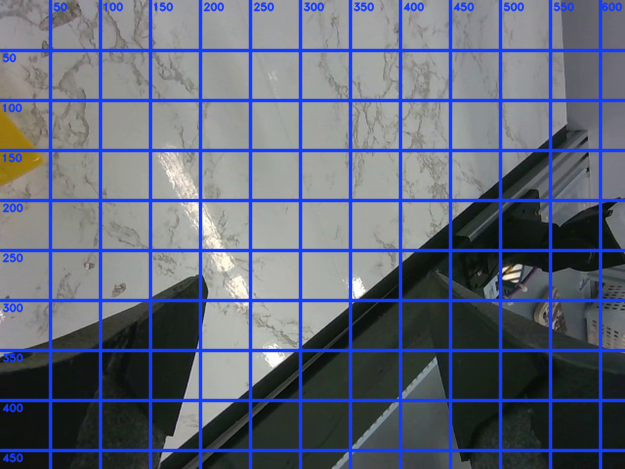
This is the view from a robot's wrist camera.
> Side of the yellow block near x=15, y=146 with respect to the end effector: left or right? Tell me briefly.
Should be left.
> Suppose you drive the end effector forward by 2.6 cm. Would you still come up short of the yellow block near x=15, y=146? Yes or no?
Yes.
